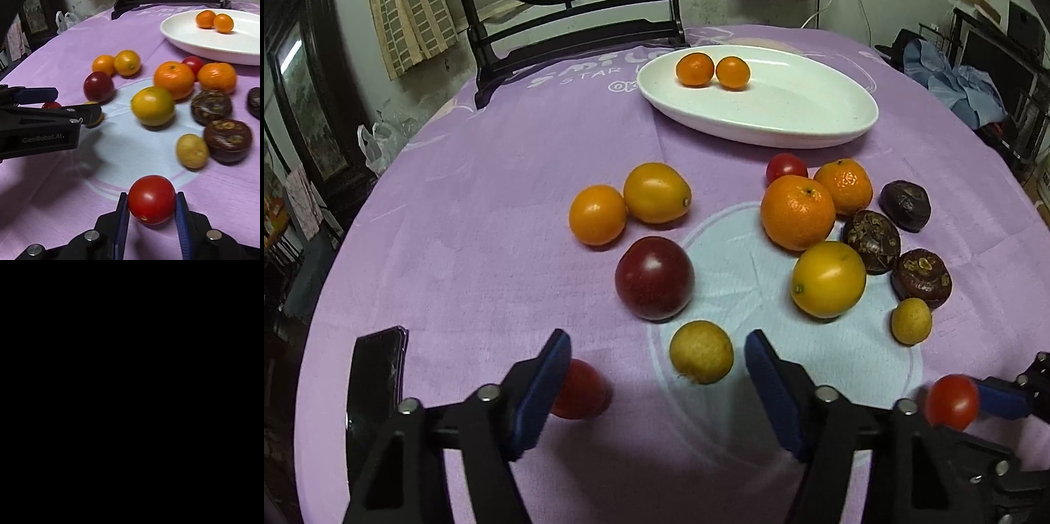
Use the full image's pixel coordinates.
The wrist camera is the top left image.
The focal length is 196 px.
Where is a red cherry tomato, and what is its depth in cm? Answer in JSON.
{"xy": [152, 199], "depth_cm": 10.2}
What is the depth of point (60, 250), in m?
0.068
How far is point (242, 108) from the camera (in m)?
0.185
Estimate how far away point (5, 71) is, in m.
1.591
